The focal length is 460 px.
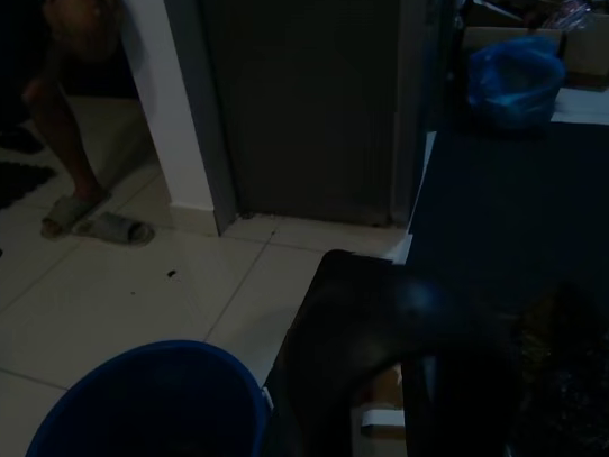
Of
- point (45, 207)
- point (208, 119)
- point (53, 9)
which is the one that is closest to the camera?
point (53, 9)

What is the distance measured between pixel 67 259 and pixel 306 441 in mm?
1399

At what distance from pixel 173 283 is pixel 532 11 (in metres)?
1.56

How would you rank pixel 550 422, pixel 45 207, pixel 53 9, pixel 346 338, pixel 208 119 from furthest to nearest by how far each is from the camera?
pixel 45 207, pixel 208 119, pixel 53 9, pixel 550 422, pixel 346 338

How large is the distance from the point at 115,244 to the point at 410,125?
2.952ft

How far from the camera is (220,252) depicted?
4.147ft

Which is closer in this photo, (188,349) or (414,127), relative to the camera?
(188,349)

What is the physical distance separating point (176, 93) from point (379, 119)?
47.9 cm

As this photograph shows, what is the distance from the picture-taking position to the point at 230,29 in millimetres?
1057

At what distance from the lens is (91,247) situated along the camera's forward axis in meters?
1.34

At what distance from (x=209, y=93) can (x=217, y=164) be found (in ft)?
0.63

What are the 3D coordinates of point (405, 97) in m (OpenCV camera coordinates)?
(0.228, -0.299, 1.022)

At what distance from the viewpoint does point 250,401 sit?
58.9 centimetres

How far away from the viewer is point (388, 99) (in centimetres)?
103.7

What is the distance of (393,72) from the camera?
3.273 feet

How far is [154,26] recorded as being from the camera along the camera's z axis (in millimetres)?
987

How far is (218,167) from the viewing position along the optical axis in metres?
1.25

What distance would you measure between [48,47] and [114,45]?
0.25 metres

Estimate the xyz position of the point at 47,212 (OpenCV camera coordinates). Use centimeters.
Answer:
(-84.8, -5.1, 152.7)

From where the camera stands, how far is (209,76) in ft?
3.74

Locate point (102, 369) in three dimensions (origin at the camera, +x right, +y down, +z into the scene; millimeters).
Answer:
(-291, 205, 658)

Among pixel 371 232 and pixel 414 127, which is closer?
pixel 414 127
